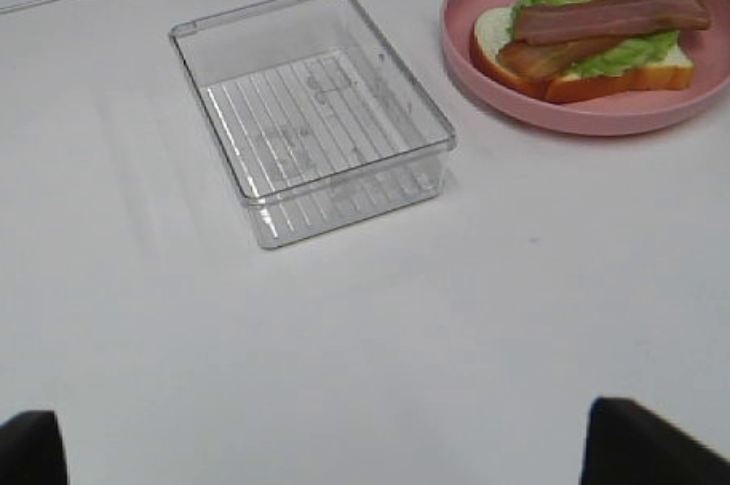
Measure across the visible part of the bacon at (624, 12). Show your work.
True span: about 13.0 cm
Edge pixels: (515, 22), (703, 5)
Span in pixels = sqrt((703 - 515)^2 + (22 - 5)^2) = 189 px
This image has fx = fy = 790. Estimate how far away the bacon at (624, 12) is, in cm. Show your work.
Depth = focal length * true span / span in pixels = 790 * 13.0 / 189 = 54.3 cm
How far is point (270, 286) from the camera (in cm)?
45.9
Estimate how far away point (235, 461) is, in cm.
38.7
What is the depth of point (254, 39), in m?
0.58
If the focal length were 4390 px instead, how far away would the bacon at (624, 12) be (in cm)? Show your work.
Depth = focal length * true span / span in pixels = 4390 * 13.0 / 189 = 302.0 cm
